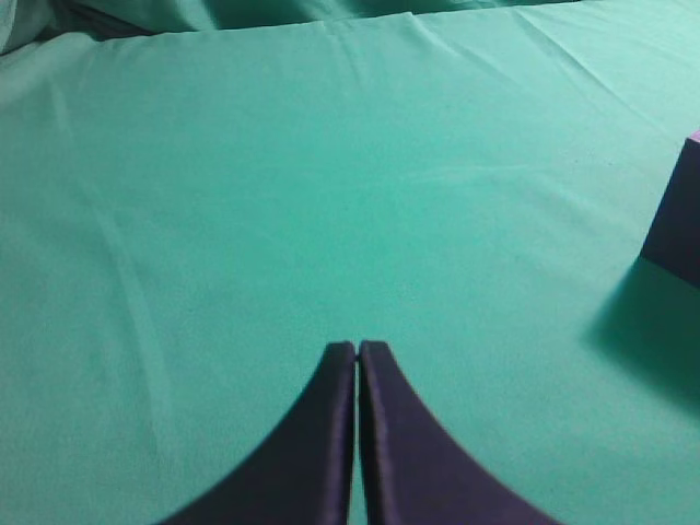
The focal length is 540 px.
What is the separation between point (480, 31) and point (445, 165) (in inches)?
9.71

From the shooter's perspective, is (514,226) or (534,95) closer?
(514,226)

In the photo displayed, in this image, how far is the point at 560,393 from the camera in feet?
0.841

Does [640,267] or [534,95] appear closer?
[640,267]

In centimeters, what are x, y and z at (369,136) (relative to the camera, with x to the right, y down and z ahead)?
(1.5, -8.6, 42.8)

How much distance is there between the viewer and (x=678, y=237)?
29.3 cm

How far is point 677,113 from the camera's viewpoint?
44.3 centimetres

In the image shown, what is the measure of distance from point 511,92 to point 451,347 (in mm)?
285

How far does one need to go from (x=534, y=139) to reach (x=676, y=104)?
14.0cm

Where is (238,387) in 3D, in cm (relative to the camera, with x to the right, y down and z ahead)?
(-5.5, 7.1, 26.7)

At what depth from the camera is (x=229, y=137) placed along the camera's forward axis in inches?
17.19

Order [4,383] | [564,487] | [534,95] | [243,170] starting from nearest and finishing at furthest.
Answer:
[564,487] < [4,383] < [243,170] < [534,95]

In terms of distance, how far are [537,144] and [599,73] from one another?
142 millimetres

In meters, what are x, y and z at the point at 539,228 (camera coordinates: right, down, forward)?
(0.120, -0.011, 0.342)

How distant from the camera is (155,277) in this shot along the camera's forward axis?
32.6 centimetres

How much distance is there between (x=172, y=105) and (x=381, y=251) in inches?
10.27

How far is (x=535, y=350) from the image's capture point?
274 mm

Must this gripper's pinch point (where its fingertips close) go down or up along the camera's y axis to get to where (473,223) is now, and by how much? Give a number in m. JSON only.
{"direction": "up", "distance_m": 0.045}

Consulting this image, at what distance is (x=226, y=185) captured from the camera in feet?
1.277

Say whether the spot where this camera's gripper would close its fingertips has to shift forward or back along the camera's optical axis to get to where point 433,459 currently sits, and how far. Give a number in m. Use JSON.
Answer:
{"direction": "back", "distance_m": 0.047}

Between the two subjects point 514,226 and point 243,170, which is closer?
point 514,226

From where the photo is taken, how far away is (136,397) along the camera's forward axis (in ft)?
0.879

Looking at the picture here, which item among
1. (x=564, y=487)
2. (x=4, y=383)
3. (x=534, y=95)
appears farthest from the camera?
(x=534, y=95)

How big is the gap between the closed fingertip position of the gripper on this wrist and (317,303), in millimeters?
184

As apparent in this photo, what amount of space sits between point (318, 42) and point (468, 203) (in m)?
0.292

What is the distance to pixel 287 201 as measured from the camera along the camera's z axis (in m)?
0.373

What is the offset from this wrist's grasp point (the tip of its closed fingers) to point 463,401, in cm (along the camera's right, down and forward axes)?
(5.1, 4.3, 13.4)
